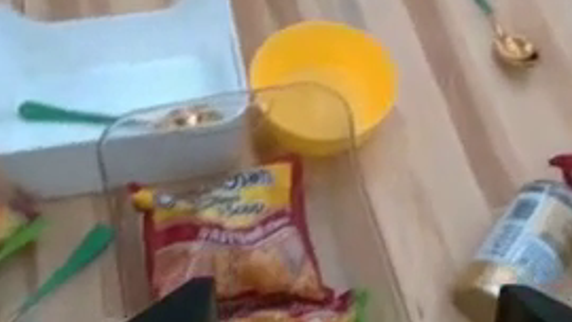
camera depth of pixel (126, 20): 0.579 meters.
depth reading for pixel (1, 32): 0.544 meters.
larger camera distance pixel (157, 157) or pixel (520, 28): Pixel (520, 28).
